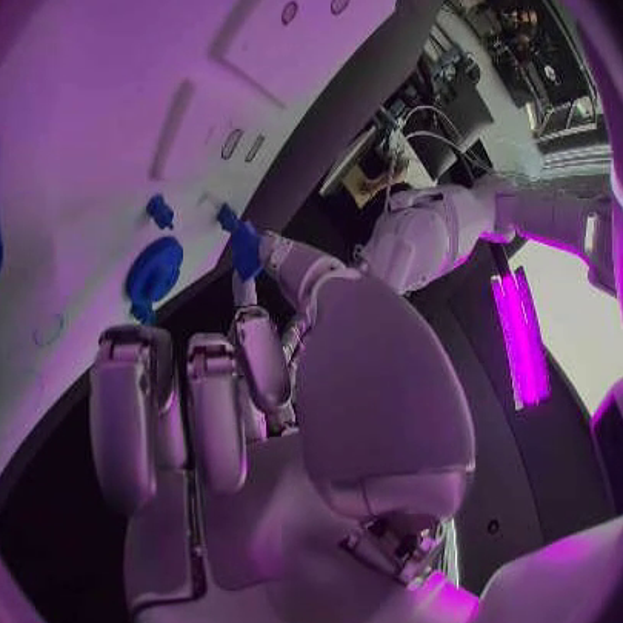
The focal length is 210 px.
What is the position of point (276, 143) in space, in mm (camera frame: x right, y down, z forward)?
(-37, -148, 198)

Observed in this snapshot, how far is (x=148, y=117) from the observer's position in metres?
0.063

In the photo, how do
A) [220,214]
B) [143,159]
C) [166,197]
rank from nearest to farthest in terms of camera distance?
[143,159]
[166,197]
[220,214]

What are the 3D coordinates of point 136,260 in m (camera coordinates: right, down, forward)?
(-0.137, -0.033, 0.126)

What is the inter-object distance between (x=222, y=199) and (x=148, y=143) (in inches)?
4.74

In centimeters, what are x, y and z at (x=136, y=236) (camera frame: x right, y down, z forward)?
(-12.3, -4.3, 11.0)

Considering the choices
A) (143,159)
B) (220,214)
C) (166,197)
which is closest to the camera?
(143,159)

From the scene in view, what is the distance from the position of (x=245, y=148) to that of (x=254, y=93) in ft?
0.149

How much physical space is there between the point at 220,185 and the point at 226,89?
9.1 centimetres

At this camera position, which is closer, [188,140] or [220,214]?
[188,140]

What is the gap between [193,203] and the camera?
15.2cm

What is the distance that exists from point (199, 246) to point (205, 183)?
0.090 meters

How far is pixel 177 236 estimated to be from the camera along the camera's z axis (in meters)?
0.163

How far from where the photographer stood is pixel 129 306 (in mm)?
153

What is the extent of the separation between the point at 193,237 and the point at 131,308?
8.7cm

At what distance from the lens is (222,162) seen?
0.138 m

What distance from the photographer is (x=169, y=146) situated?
0.084m

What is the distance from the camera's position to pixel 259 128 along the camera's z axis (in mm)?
145

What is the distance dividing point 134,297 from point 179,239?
2.42 inches

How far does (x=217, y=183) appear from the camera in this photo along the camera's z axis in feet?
0.538

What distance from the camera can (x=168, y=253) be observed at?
14.5 cm

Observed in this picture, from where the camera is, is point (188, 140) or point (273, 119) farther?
point (273, 119)
